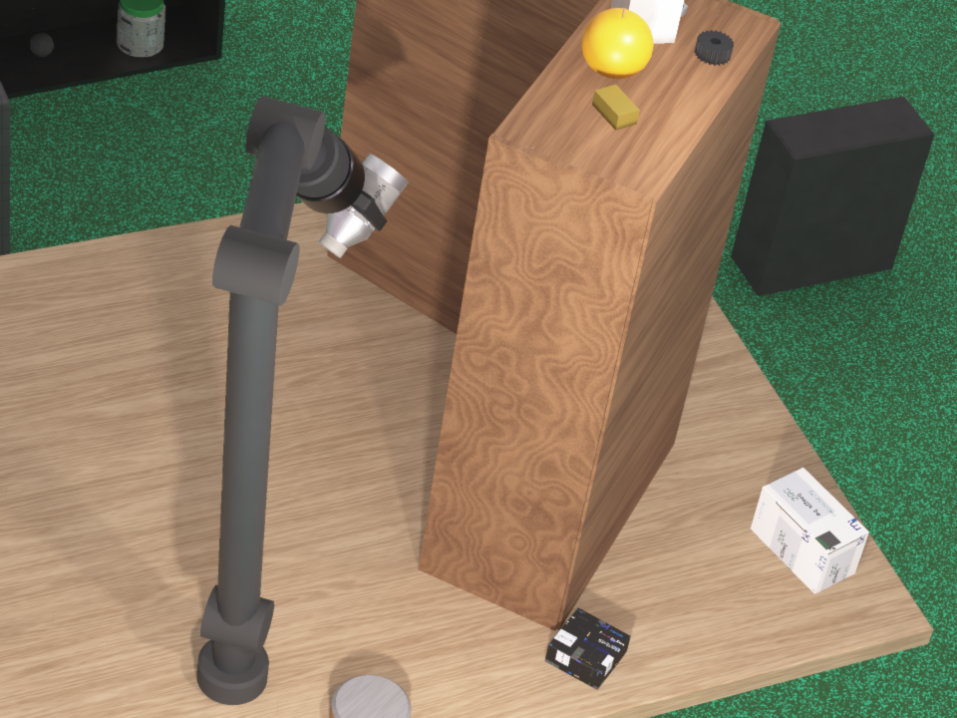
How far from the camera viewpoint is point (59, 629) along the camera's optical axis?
111.79 inches

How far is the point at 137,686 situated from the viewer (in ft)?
9.18

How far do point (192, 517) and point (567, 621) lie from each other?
0.45 m

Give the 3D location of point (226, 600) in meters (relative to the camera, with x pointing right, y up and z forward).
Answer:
(-0.259, -0.248, 2.694)

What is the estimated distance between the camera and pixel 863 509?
13.978ft

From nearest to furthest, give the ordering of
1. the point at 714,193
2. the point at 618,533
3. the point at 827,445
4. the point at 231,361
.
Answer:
1. the point at 231,361
2. the point at 714,193
3. the point at 618,533
4. the point at 827,445

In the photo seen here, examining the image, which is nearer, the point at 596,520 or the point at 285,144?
the point at 285,144

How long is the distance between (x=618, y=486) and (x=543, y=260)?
1.341 ft

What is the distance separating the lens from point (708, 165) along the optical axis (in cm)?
265.9

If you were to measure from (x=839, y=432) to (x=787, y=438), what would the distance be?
1.21m

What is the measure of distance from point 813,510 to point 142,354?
2.702ft

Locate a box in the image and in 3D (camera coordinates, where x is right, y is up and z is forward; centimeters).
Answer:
[587,648], at (12.0, -31.7, 287.4)

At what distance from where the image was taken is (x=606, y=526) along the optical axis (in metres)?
2.94

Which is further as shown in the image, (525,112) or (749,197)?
(749,197)

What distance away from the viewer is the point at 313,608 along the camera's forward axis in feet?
9.53

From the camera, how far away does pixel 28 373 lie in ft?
10.20

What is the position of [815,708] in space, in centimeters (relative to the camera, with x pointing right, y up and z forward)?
(50.8, -52.6, 394.7)

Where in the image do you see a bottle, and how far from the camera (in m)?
[353,221], 2.791 m

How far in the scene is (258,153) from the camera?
248.2 centimetres
